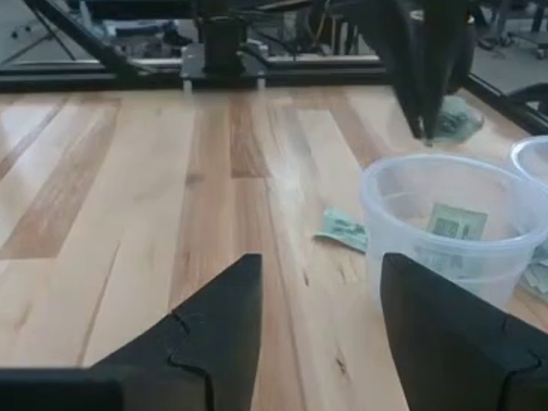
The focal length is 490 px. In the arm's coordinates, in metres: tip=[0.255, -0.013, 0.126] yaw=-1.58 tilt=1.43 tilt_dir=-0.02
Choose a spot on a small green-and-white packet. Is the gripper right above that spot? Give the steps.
Small green-and-white packet: at (450, 122)
Going straight down, the gripper lands: below the image
Offset right in the image ≈ 0.078 m
Offset up in the image ≈ 0.143 m
Image right, in the arm's axes = (cos(yaw), sin(yaw)) = (cos(-1.58), sin(-1.58)) = (-0.009, -1.000)
Image up, in the arm's axes = (-sin(yaw), cos(yaw)) = (1.000, -0.009)
Move = offset right × image right + offset up × image up = 0.078 × (-0.009, -1.000) + 0.143 × (1.000, -0.009) = (0.142, -0.079) m
New position = tip + move = (0.255, -0.013) + (0.142, -0.079) = (0.397, -0.092) m
Distance to move = √(0.142² + (-0.079)²) = 0.162 m
Lined up (within 0.02 m)? 0.162 ≥ 0.02, so no
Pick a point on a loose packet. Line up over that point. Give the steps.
Loose packet: at (346, 230)
Going straight down, the gripper lands: below the image
Offset right in the image ≈ 0.053 m
Offset up in the image ≈ 0.243 m
Image right, in the arm's axes = (cos(yaw), sin(yaw)) = (cos(-1.58), sin(-1.58)) = (-0.009, -1.000)
Image up, in the arm's axes = (-sin(yaw), cos(yaw)) = (1.000, -0.009)
Move = offset right × image right + offset up × image up = 0.053 × (-0.009, -1.000) + 0.243 × (1.000, -0.009) = (0.243, -0.055) m
New position = tip + move = (0.255, -0.013) + (0.243, -0.055) = (0.498, -0.068) m
Distance to move = √(0.243² + (-0.055)²) = 0.249 m
Already lined up (within 0.02 m)? 0.249 ≥ 0.02, so no
